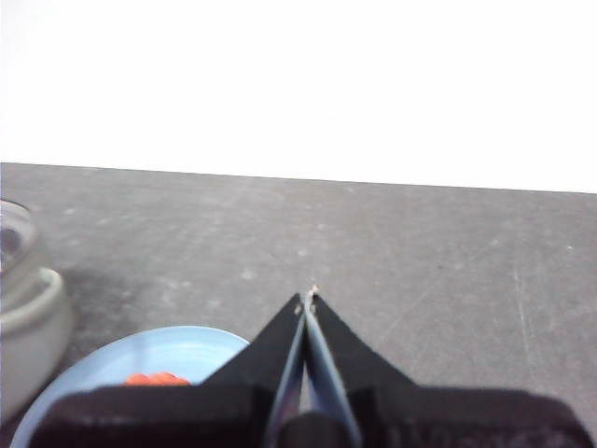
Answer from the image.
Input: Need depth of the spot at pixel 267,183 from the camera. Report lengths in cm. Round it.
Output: Roughly 81 centimetres from the viewpoint.
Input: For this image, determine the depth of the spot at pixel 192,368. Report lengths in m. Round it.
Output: The camera is 0.40 metres from the spot at pixel 192,368.
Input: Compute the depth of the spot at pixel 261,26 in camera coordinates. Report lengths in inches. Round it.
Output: I'd estimate 28 inches.
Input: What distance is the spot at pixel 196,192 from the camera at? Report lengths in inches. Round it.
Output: The spot at pixel 196,192 sits about 30 inches away.
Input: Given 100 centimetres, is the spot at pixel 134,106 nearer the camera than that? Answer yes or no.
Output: yes
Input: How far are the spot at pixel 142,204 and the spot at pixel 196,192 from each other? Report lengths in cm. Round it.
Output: The distance is about 10 centimetres.
